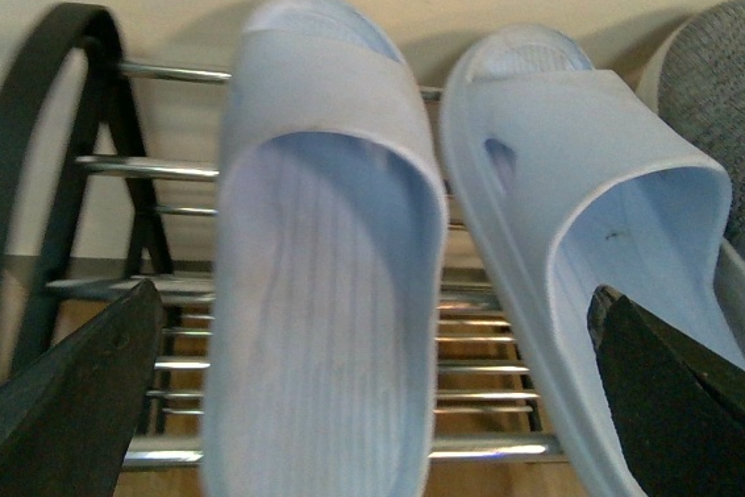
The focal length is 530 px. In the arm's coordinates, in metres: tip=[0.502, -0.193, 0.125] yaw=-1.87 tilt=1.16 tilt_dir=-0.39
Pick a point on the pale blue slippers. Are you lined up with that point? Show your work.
Pale blue slippers: at (324, 301)
Where the gripper would land if it went straight down: (279, 418)
Error right in the image ≈ 0.015 m
Error up in the image ≈ 0.042 m
Image right, in the arm's axes = (cos(yaw), sin(yaw)) = (cos(-1.87), sin(-1.87)) = (-0.295, -0.956)
Image up, in the arm's axes = (-sin(yaw), cos(yaw)) = (0.956, -0.295)
Move = error right * image right + error up * image up = 0.015 * (-0.295, -0.956) + 0.042 * (0.956, -0.295) = (0.036, -0.027) m
Target = tip + move = (0.502, -0.193) + (0.036, -0.027) = (0.538, -0.220) m
Length of the move = sqrt(0.036^2 + (-0.027)^2) = 0.045 m
Lined up (within 0.02 m)? 0.045 >= 0.02, so no
